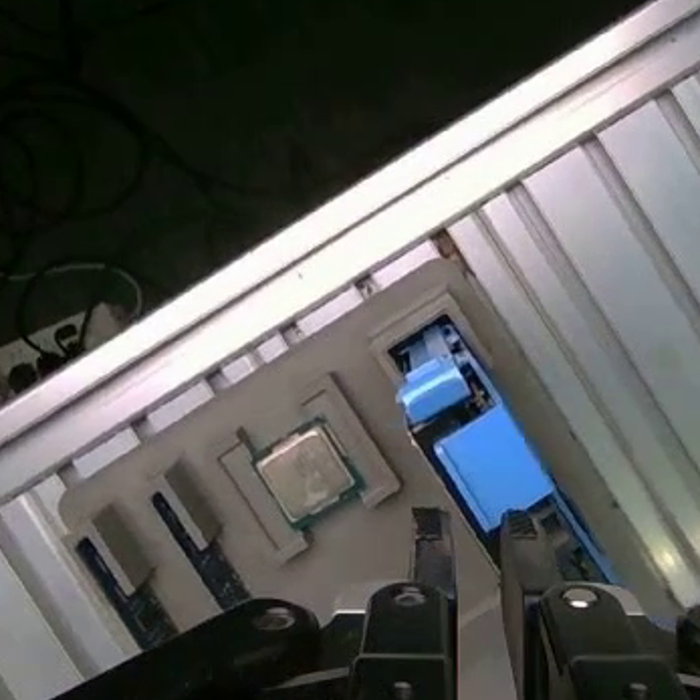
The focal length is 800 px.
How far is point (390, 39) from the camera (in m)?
1.184
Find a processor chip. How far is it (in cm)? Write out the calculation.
Position in the image: (303, 471)
Edges: (285, 438), (326, 508)
Apparent size = √((326 - 285)² + (508 - 438)²) = 81 px
Physical size ≈ 3.5 cm
Distance = focal length · physical size / apparent size = 800 · 3.5 / 81 = 34.6 cm
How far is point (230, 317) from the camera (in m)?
0.358
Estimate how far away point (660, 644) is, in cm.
10.5
